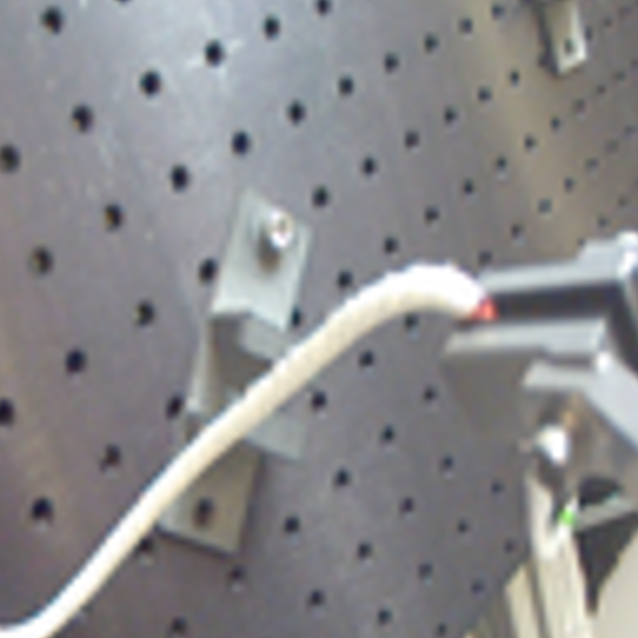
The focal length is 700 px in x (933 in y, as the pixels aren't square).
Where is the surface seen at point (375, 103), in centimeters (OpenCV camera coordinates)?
(2.2, -6.2, 26.3)

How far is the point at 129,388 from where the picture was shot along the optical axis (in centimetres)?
20.6

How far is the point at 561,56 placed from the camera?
1.089 feet

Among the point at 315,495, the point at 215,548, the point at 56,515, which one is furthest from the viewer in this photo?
the point at 315,495

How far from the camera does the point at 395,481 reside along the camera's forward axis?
269mm

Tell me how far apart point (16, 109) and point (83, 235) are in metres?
0.04

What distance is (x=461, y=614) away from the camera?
29.2 cm

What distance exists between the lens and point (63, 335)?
194 mm

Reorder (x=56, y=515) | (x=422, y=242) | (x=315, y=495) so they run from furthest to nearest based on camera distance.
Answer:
(x=422, y=242) > (x=315, y=495) > (x=56, y=515)

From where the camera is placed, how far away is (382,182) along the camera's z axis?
0.27 m

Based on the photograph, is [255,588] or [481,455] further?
[481,455]

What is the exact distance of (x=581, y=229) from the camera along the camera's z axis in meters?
0.34

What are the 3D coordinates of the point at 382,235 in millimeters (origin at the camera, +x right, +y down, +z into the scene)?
(24, -24, 265)

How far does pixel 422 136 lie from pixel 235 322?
113 millimetres

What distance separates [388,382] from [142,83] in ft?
0.40

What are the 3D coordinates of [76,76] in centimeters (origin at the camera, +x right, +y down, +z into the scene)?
(-7.2, -5.5, 19.6)

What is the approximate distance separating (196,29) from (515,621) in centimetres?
26.2

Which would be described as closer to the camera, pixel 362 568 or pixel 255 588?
pixel 255 588

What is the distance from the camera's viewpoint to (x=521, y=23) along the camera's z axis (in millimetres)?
319

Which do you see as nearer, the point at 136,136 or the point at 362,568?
the point at 136,136

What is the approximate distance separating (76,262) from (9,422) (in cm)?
4.2

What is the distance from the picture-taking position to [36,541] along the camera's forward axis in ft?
0.62

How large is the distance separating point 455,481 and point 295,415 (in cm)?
8.5
